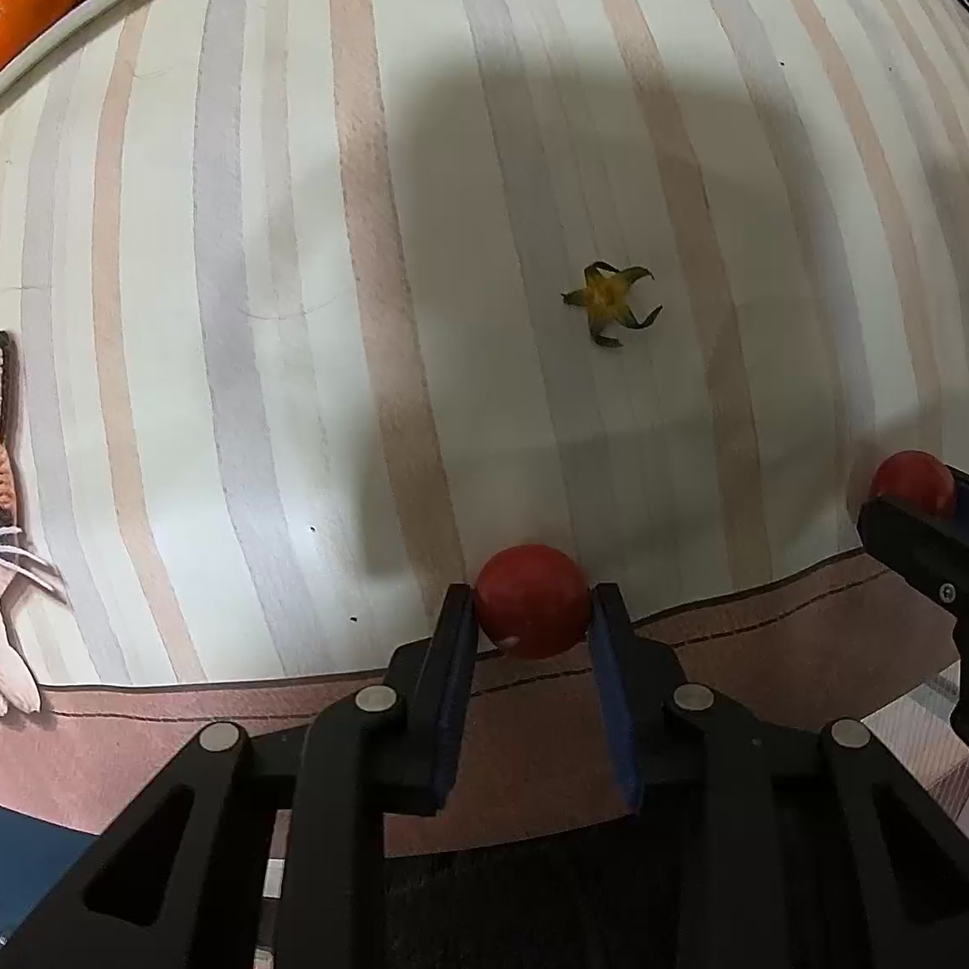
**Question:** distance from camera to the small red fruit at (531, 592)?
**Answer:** About 10.8 centimetres.

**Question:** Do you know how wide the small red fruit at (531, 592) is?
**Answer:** Probably around 2.5 centimetres.

